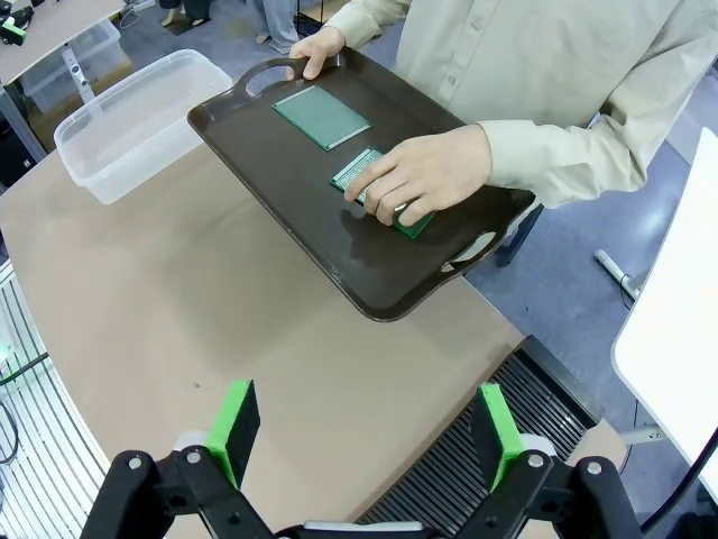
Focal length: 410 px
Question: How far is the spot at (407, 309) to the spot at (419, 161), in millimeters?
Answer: 152 millimeters.

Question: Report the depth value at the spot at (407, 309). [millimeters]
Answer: 396 millimeters.

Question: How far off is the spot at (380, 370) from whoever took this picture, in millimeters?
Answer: 557 millimeters.

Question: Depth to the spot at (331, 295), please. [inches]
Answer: 23.4 inches.

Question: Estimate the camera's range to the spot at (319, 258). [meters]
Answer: 0.420 meters.

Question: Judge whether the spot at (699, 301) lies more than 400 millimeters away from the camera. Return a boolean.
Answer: True

